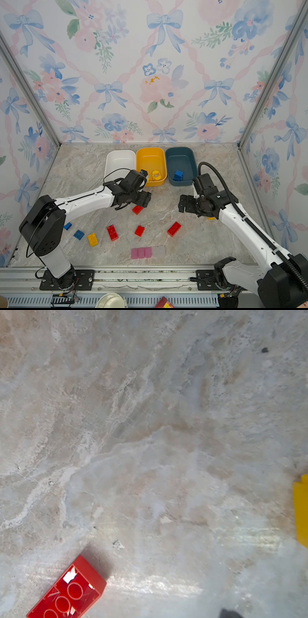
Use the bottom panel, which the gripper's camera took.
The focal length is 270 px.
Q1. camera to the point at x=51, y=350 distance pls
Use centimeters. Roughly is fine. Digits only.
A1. 21

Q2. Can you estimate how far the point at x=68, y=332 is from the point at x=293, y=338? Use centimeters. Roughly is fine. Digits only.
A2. 16

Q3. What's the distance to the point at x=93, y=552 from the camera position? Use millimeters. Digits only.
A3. 218

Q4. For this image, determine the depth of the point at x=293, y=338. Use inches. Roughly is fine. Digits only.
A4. 8

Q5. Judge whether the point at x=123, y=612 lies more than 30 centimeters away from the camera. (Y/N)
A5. N

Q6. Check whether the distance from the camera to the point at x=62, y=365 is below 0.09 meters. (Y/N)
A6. N

